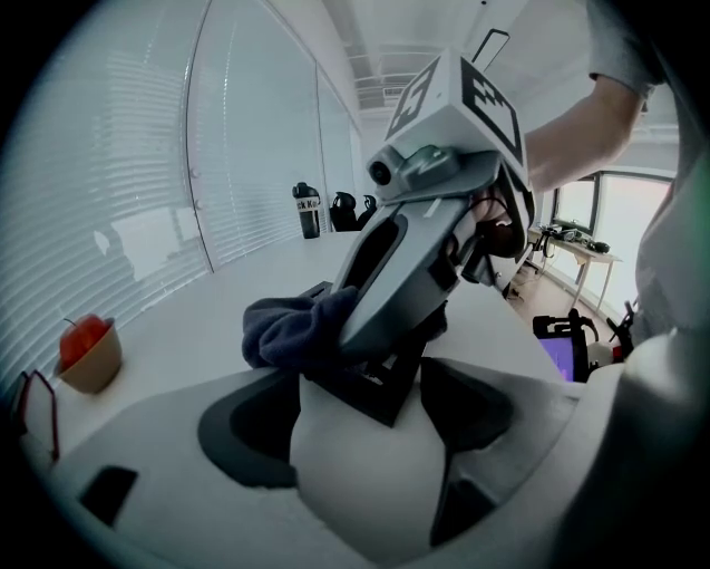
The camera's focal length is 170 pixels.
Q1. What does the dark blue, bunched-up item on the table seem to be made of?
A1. Soft fabric

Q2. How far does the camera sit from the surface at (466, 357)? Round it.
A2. 11 centimetres.

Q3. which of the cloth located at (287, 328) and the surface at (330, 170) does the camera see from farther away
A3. The surface at (330, 170).

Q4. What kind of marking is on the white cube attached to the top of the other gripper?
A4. Black and white square marker patterns

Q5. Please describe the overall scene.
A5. A person is holding a gray gripper device over a white table, with a dark bunched-up cloth at its tip. A bowl with a red fruit sits to the left, and a dark bottle stands farther back near a glass wall with blinds. Another table and bright windows are visible in the background on the right.

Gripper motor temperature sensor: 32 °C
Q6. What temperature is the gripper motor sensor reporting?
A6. 32 °C

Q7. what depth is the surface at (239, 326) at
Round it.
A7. 18 centimetres.

